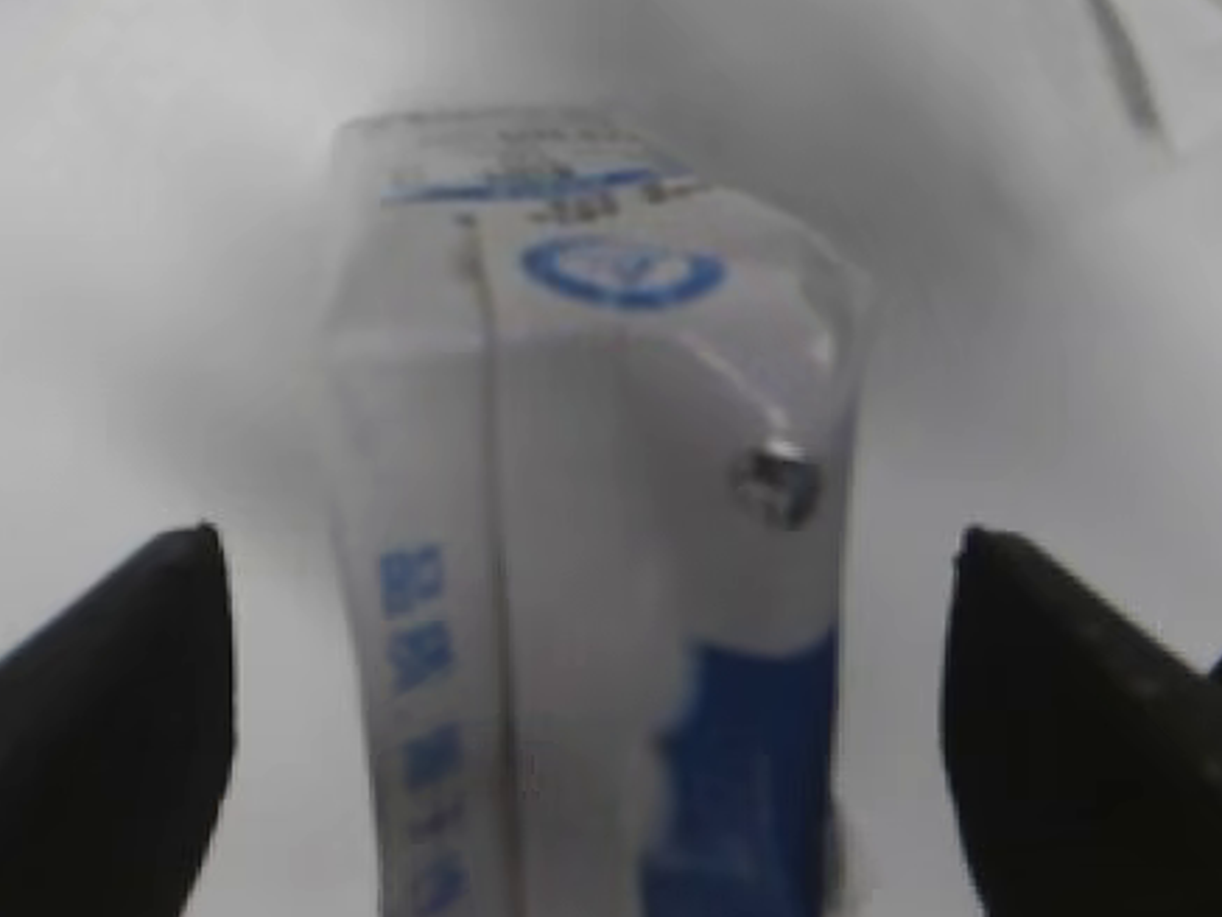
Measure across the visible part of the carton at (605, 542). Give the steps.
Physical size ≈ 3.3 cm
Edges: (336, 542), (845, 542)
Size in pixels = 845 - 336 = 509 px
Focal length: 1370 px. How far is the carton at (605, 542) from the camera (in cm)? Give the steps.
Distance from the camera = focal length * physical size / size in pixels = 1370 * 3.3 / 509 = 8.9 cm
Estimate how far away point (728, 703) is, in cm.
9.0
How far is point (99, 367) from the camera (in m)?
0.19
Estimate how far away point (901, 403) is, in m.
0.20
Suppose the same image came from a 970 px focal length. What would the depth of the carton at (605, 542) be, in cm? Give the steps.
Distance from the camera = focal length * physical size / size in pixels = 970 * 3.3 / 509 = 6.3 cm
